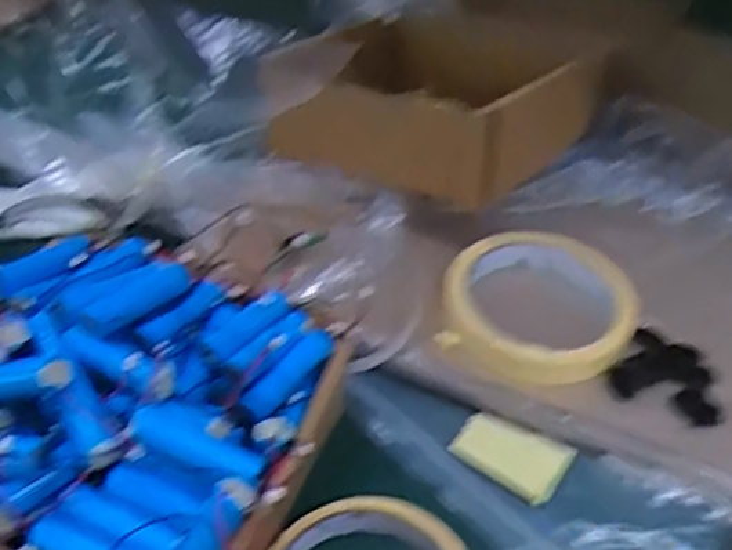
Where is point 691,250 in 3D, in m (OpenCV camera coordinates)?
(0.187, -0.014, 0.450)

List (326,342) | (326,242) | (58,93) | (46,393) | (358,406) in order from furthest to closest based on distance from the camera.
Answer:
(58,93)
(326,242)
(358,406)
(326,342)
(46,393)

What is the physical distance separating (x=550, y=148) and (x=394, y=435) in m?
0.197

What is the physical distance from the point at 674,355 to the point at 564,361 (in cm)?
6.1

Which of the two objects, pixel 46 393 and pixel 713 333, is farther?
pixel 713 333

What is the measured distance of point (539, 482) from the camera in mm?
368

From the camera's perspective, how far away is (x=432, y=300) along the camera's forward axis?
16.36 inches

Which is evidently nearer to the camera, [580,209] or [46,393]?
[46,393]

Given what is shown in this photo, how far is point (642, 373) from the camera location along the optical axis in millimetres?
395

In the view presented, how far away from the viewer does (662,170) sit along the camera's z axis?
1.633 feet

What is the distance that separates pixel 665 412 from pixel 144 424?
0.248 metres

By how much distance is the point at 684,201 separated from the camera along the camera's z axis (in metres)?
0.478

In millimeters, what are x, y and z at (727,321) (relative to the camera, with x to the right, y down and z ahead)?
(193, 25, 416)

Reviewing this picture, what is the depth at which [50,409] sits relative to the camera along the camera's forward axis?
0.294m

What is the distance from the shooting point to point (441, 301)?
41.3 cm

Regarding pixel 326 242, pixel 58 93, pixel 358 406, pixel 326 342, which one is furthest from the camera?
pixel 58 93

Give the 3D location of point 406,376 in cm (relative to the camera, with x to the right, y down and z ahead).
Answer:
(2.1, 5.2, 40.0)

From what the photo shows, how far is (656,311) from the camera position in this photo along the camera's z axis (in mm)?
418

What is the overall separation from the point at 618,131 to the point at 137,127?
0.296m

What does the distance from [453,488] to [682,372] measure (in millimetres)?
135

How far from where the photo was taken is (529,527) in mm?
353

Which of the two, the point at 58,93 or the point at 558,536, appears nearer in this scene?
the point at 558,536

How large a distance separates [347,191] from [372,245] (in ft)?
0.121
